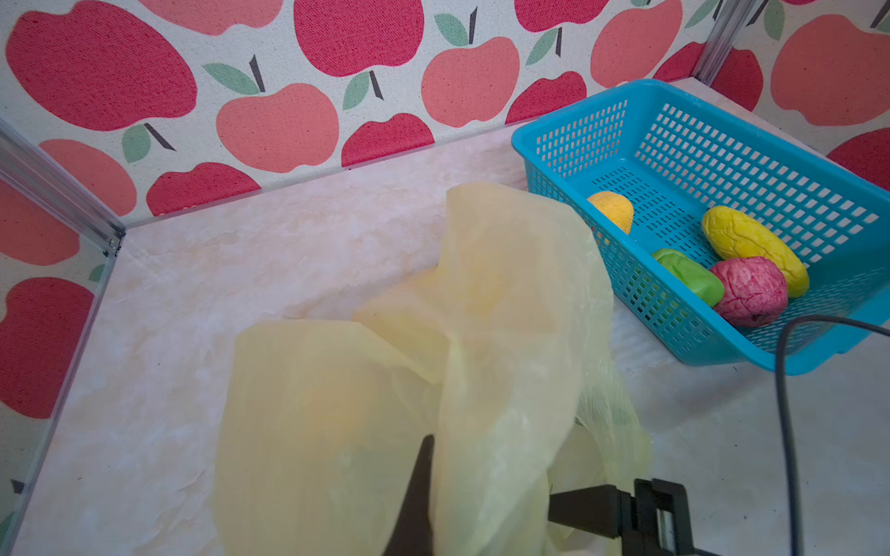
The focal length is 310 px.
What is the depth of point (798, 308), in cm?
31.6
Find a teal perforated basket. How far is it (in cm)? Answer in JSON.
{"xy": [641, 142], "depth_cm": 49.4}
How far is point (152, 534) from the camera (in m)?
0.285
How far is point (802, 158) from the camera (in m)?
0.347
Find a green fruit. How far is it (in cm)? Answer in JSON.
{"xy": [693, 274], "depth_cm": 31.4}
